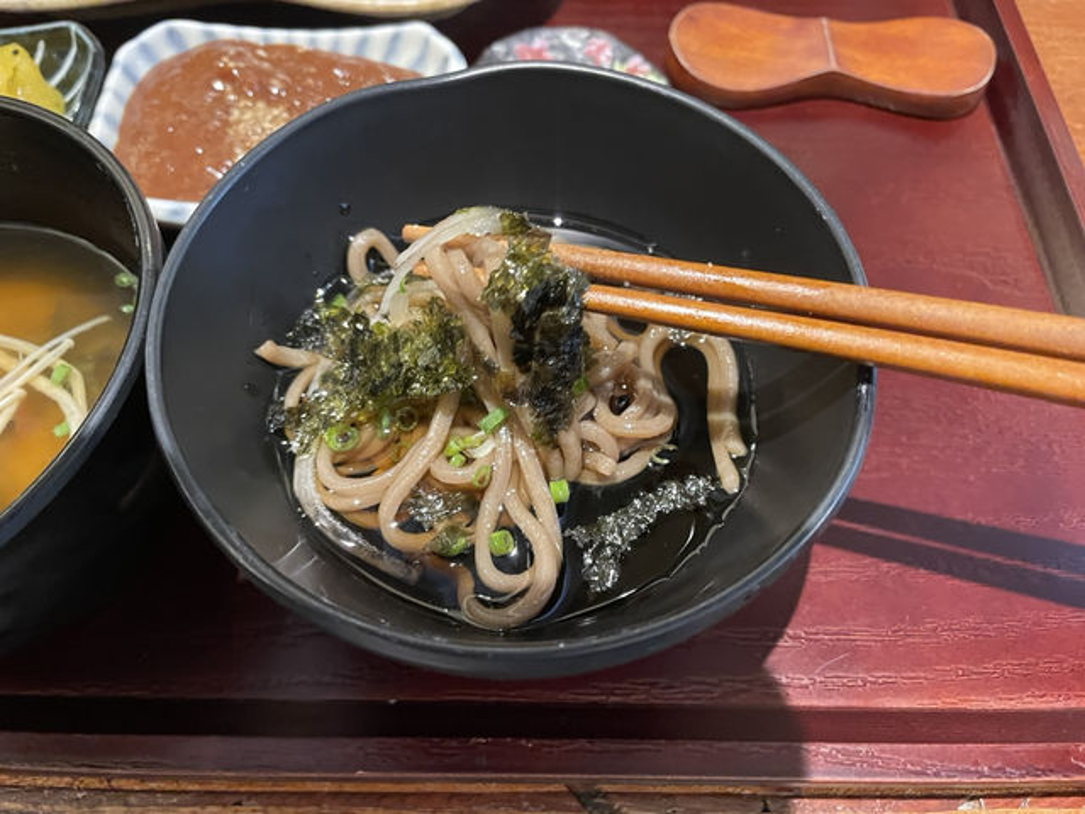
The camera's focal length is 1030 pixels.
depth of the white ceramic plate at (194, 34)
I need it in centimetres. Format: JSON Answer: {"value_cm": 28.8}
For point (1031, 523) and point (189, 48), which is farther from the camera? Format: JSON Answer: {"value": "point (189, 48)"}
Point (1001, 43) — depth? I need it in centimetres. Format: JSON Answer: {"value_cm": 29.7}
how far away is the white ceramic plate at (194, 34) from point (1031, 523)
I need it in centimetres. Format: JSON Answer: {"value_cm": 25.0}
